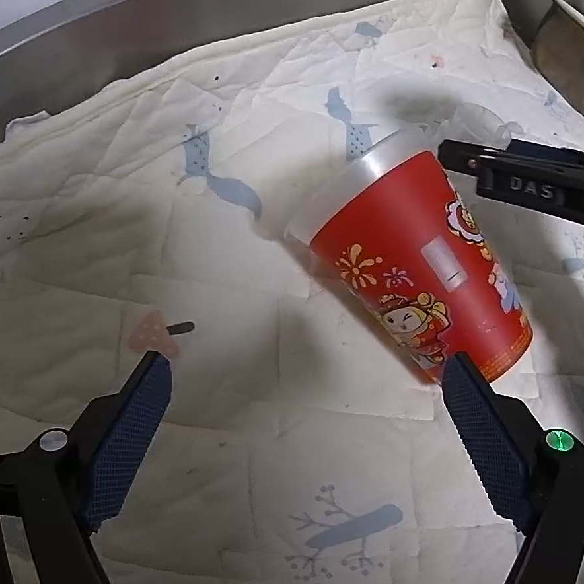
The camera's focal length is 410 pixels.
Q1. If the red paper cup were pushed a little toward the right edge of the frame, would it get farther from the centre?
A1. yes

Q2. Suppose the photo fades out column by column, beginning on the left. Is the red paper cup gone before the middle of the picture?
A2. no

